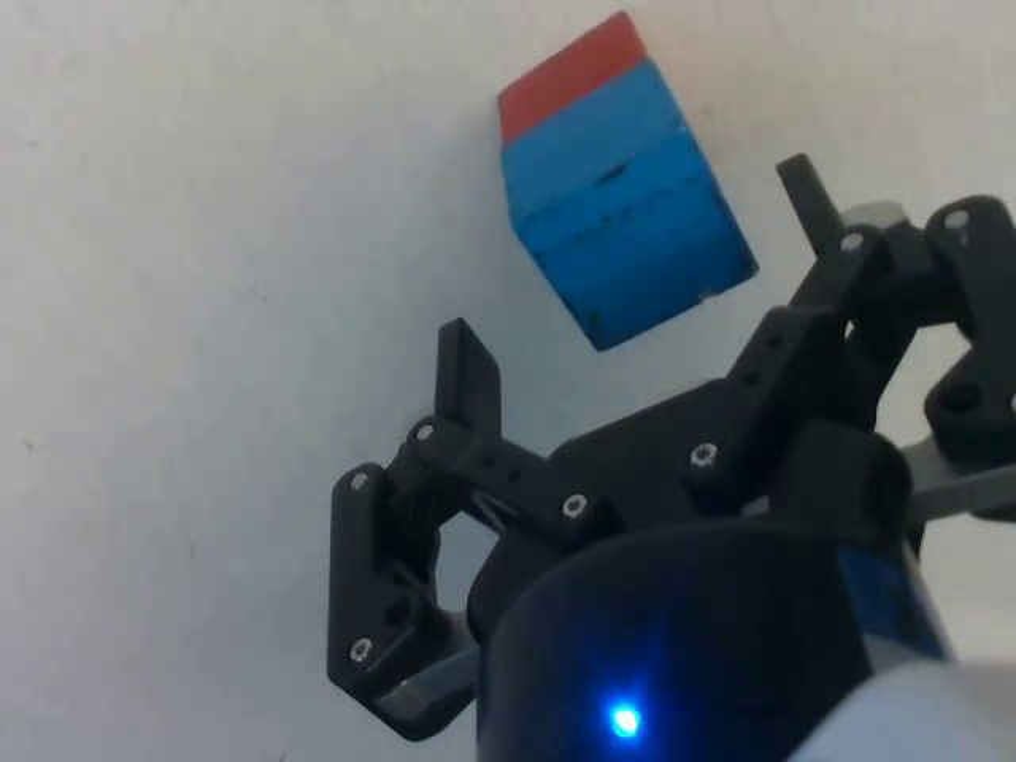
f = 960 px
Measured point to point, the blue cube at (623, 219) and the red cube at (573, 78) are 7 centimetres apart.
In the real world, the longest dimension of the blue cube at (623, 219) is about 7 centimetres.
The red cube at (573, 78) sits 29 centimetres from the camera.
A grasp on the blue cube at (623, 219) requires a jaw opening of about 5 centimetres.
